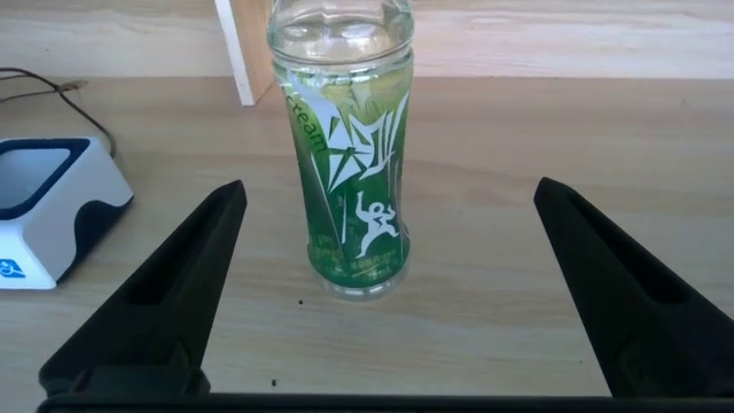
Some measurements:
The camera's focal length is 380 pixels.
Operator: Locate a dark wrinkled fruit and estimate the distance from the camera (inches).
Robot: not in frame
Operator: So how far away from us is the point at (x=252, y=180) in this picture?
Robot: 14.3 in
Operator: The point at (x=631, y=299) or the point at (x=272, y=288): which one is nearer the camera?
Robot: the point at (x=631, y=299)
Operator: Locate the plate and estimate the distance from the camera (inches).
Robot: no plate in this image
